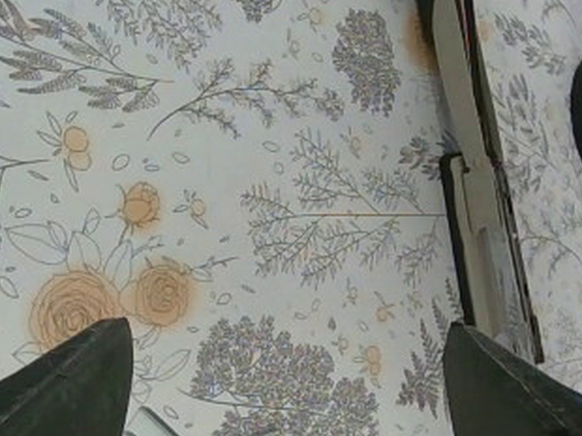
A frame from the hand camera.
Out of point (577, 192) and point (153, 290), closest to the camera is point (153, 290).
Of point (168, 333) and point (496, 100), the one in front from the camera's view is point (168, 333).
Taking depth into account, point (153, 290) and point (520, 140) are 13.1 inches apart.
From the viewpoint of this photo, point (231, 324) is 13.5 inches away.
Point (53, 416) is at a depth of 4.0 inches.
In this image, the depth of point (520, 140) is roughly 21.4 inches.
